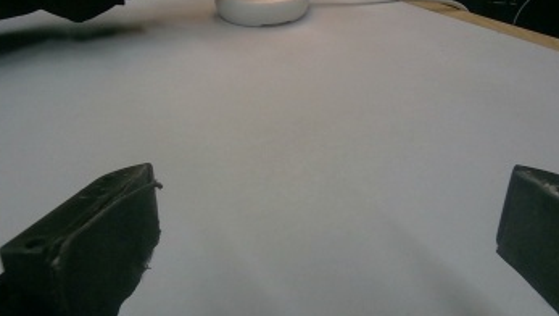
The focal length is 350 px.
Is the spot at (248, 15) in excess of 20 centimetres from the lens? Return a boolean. true
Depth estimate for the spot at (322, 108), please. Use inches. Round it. 11 inches
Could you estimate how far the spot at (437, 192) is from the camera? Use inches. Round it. 8 inches
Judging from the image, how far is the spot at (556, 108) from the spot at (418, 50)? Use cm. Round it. 14 centimetres
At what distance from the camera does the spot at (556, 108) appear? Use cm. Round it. 27 centimetres
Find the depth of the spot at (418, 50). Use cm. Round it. 36 centimetres
